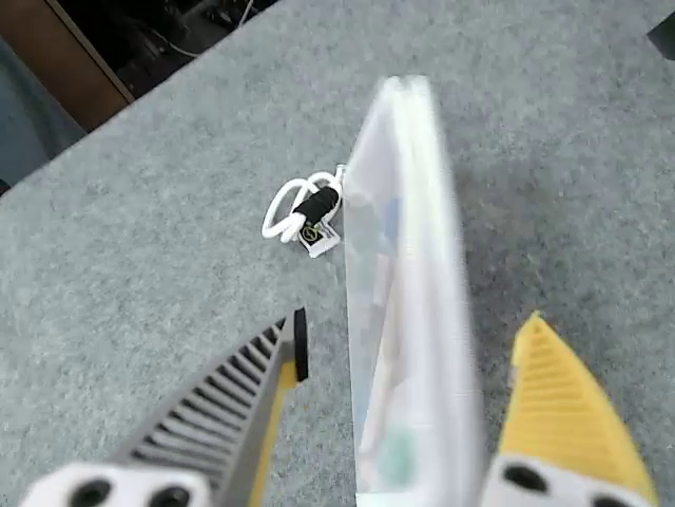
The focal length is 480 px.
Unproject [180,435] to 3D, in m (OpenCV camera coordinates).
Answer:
(-0.025, 0.033, 0.085)

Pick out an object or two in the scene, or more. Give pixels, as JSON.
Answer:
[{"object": "pouch", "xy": [411, 265]}]

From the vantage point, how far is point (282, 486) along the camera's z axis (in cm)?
27.8

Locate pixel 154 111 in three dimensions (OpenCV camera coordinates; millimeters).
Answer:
(-157, -125, 443)

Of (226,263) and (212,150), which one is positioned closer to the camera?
(226,263)

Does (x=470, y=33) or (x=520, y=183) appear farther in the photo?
(x=470, y=33)

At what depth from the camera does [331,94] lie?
16.06 inches

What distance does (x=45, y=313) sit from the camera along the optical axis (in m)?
0.368

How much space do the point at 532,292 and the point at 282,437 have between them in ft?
0.583

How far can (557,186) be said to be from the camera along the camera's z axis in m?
0.327

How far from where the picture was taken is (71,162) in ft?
1.430

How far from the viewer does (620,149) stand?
330mm

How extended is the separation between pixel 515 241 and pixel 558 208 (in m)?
0.038

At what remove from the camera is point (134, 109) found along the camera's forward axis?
45.0cm

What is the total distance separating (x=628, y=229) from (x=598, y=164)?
0.169 ft

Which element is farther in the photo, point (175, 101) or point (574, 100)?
point (175, 101)

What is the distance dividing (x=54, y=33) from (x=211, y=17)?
2.101 feet

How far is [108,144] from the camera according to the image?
436 millimetres
